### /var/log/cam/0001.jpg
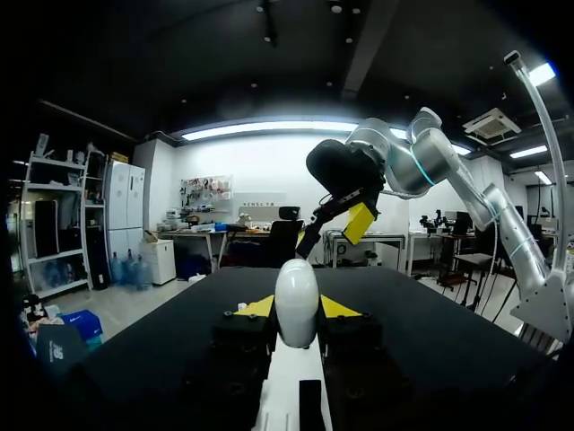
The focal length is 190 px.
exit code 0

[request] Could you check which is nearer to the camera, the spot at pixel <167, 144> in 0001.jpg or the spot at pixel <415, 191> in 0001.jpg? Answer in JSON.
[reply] {"estimate": "spot at pixel <415, 191> in 0001.jpg"}
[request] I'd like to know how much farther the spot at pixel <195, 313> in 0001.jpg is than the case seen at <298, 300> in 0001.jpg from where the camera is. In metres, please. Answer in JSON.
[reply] {"estimate_m": 0.23}
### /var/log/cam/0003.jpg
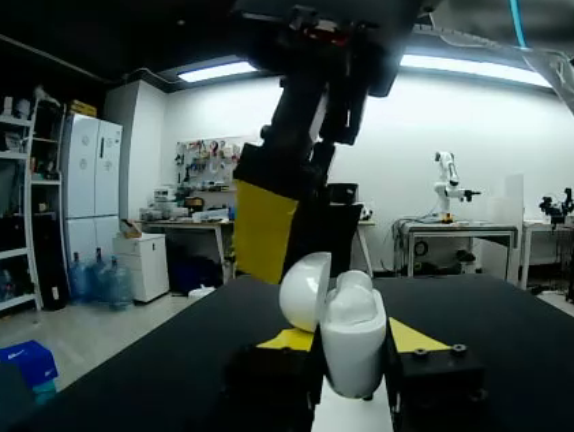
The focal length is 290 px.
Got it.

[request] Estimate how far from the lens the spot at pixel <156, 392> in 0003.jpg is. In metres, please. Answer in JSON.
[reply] {"estimate_m": 0.25}
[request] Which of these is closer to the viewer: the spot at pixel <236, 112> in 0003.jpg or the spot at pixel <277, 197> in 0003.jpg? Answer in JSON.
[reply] {"estimate": "spot at pixel <277, 197> in 0003.jpg"}
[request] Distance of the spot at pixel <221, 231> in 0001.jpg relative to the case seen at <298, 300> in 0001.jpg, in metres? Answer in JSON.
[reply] {"estimate_m": 2.84}
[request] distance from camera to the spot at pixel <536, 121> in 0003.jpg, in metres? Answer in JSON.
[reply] {"estimate_m": 2.45}
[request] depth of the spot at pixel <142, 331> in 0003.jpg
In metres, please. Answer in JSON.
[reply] {"estimate_m": 1.91}
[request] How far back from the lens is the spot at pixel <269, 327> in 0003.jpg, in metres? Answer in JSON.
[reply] {"estimate_m": 0.43}
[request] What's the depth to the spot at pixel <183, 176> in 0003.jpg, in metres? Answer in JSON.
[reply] {"estimate_m": 3.60}
